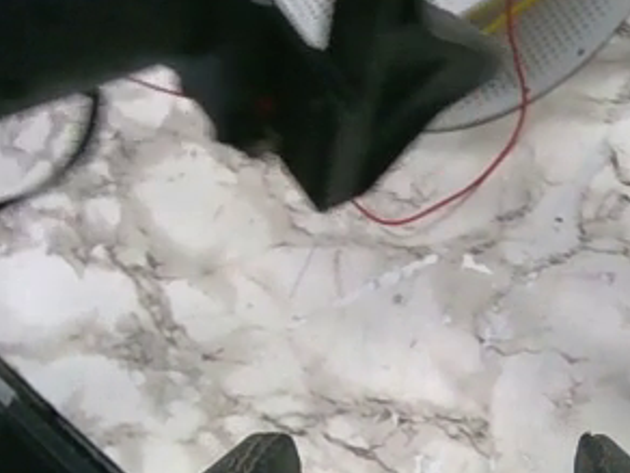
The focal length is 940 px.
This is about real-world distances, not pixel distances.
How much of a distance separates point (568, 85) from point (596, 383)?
14.6cm

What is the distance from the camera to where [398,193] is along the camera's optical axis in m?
0.46

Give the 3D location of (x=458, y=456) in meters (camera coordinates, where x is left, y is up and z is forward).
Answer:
(-0.059, -0.091, 0.378)

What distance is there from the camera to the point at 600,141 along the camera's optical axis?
0.40 m

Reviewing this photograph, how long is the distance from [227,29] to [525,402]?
0.20 m

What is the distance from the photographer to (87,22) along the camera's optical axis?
0.23m

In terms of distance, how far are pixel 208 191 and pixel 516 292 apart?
222 mm

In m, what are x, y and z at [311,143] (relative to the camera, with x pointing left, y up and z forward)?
(0.000, 0.025, 0.260)

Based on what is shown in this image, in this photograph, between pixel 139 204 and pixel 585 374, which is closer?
pixel 585 374

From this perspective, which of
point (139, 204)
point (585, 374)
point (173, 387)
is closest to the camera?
point (585, 374)

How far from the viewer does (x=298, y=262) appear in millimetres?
487

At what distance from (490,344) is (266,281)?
145 mm

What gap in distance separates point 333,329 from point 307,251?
0.05m

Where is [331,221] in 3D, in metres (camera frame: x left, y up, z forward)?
(-0.010, 0.007, 0.484)

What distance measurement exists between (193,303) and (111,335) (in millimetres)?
64

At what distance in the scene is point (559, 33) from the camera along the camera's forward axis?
436 millimetres

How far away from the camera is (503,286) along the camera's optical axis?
400 mm

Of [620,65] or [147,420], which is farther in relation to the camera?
[147,420]

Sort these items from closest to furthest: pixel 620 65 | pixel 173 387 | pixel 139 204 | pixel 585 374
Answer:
pixel 585 374 → pixel 620 65 → pixel 173 387 → pixel 139 204

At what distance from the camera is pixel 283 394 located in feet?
1.49

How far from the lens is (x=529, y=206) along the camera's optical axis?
41.0 centimetres

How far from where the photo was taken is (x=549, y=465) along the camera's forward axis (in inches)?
13.81
